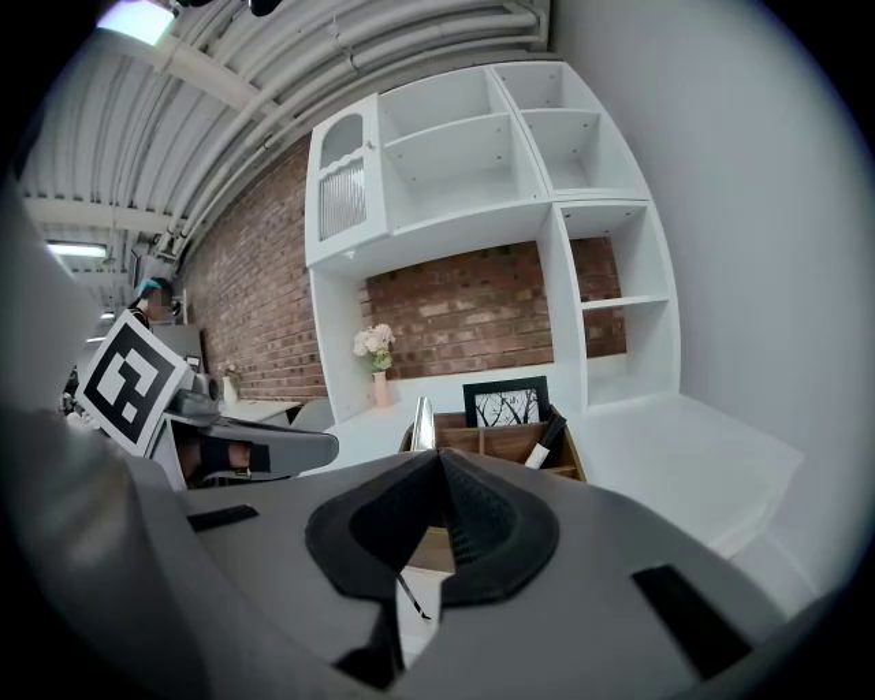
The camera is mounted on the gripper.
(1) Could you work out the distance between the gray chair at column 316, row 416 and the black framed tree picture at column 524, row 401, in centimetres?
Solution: 92.2 cm
